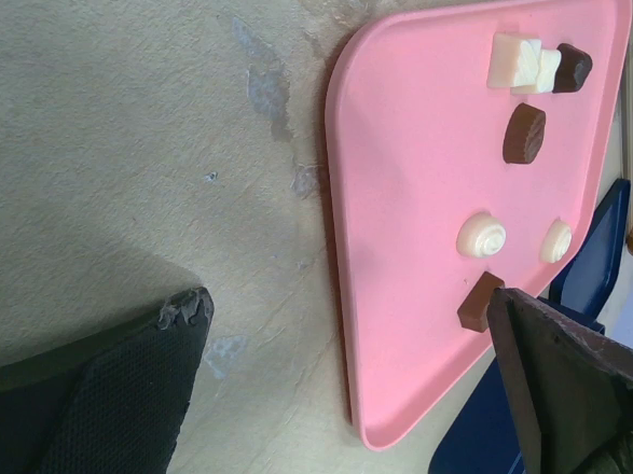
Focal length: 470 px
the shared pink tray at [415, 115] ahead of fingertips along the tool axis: 0.090 m
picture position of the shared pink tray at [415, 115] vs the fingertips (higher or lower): Higher
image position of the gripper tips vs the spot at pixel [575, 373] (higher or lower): Higher
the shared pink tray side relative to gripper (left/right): Right
